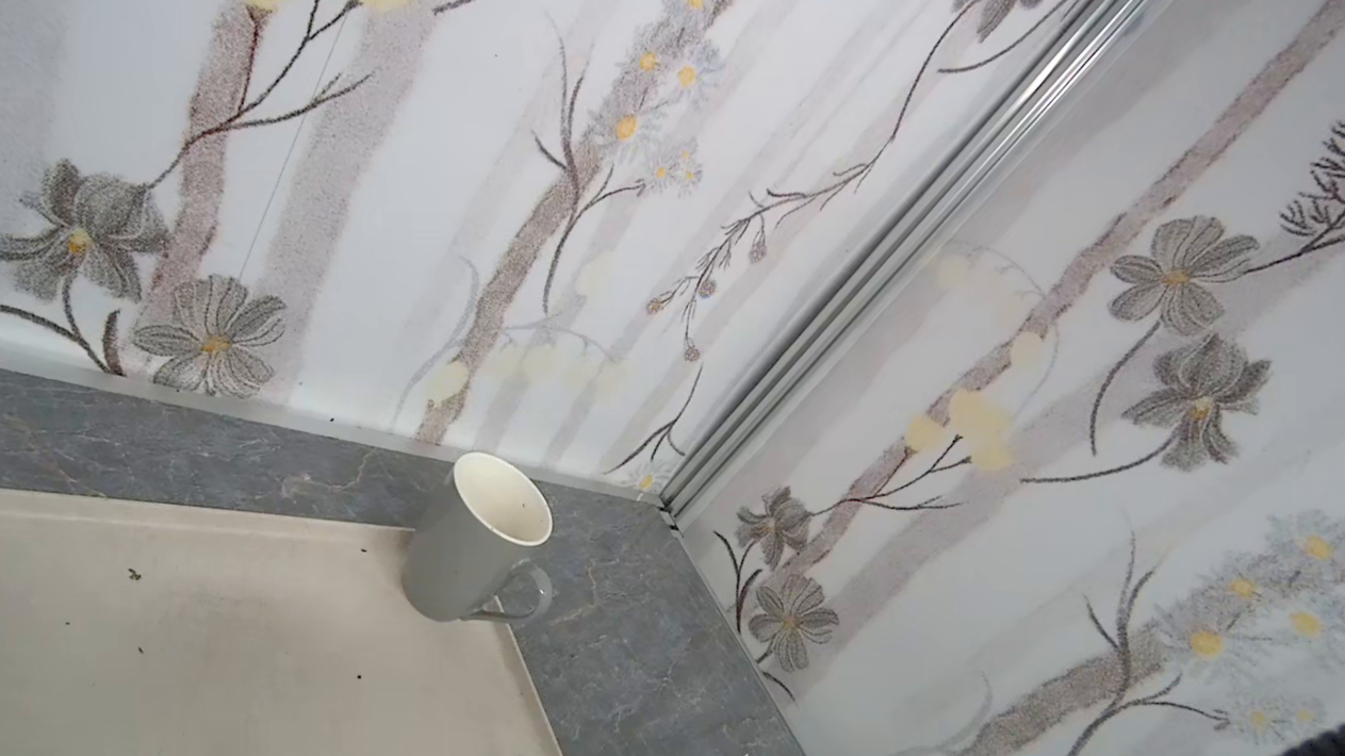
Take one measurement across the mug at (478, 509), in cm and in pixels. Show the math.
Actual size: about 11.3 cm
Endpoints: (477, 617), (479, 452)
Size in pixels = sqrt((479 - 477)^2 + (617 - 452)^2) = 165 px
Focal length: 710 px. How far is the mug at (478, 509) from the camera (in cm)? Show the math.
Distance from the camera = focal length * actual size / size in pixels = 710 * 11.3 / 165 = 48.6 cm
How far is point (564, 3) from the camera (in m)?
0.506
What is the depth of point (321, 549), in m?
0.504
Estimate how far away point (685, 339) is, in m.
0.799
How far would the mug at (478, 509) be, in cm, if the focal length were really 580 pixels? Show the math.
Distance from the camera = focal length * actual size / size in pixels = 580 * 11.3 / 165 = 39.7 cm
